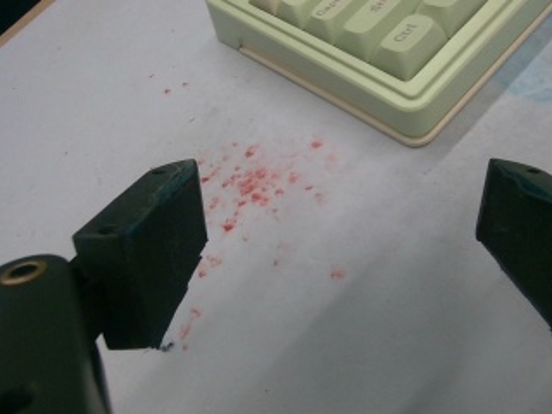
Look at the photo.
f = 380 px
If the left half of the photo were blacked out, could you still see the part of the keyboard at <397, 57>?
yes
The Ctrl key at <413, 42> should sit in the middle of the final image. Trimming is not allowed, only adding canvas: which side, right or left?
right
